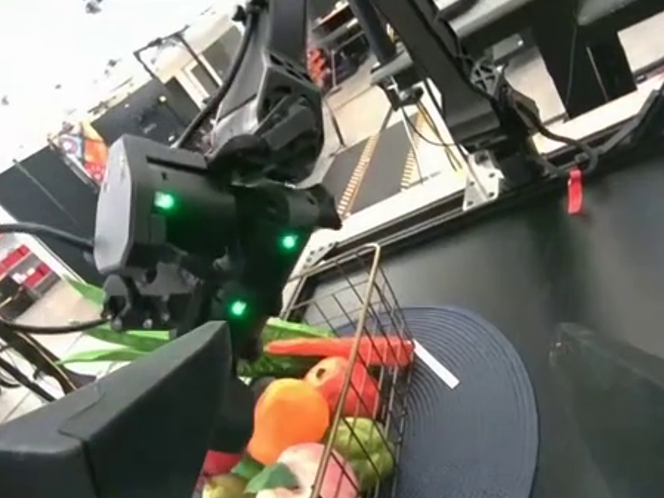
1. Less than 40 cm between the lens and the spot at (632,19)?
No.
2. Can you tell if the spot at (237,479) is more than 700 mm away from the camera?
No.
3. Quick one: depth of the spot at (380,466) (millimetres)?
377 mm, roughly.
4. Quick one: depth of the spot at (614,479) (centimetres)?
Its depth is about 8.3 cm.
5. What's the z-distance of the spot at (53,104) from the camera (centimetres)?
About 473.6 cm.
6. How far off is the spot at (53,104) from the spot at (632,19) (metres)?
That's roughly 5.176 m.
